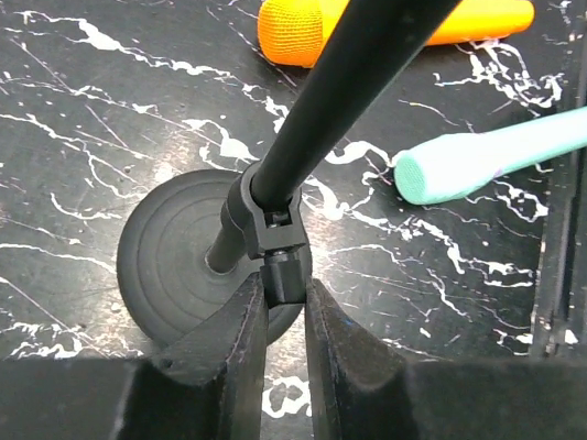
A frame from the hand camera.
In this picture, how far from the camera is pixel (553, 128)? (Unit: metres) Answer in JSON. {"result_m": 0.332}
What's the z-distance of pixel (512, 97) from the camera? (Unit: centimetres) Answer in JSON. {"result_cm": 36.8}
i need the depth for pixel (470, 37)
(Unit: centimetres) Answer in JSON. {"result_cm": 34.7}
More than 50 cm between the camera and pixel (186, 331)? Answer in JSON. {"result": false}
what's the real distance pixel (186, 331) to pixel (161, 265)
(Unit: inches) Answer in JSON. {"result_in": 1.6}
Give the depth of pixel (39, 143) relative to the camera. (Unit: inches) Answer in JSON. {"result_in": 9.9}
